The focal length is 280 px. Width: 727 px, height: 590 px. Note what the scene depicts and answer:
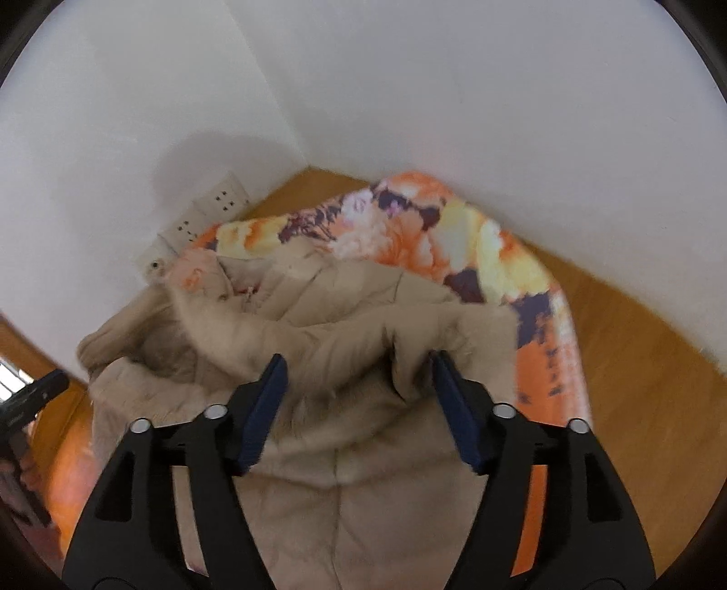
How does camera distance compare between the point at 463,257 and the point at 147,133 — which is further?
the point at 147,133

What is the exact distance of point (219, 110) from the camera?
1.319ft

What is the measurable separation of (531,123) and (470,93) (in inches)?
2.64

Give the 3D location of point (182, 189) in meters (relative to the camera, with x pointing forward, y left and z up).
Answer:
(0.446, 0.355, 0.217)

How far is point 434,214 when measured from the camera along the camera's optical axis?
0.287 m

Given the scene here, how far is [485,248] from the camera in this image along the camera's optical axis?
249 millimetres

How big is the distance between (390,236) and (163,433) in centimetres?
28.2

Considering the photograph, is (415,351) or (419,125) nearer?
(415,351)

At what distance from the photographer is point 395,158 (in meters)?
0.364

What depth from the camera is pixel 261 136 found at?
480 millimetres

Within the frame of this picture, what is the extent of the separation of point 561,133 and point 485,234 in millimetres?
131

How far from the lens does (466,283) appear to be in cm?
24.5

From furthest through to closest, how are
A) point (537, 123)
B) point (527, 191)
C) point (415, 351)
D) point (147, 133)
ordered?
point (147, 133) > point (527, 191) > point (537, 123) > point (415, 351)

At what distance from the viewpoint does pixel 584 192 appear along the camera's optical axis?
17.7 centimetres

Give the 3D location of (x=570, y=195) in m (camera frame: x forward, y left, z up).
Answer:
(0.193, -0.199, 0.095)

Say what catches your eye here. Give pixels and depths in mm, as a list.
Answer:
- flowered cloth (491, 254): 244 mm

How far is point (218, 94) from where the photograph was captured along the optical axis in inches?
14.98

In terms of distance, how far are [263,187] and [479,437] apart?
0.597 m
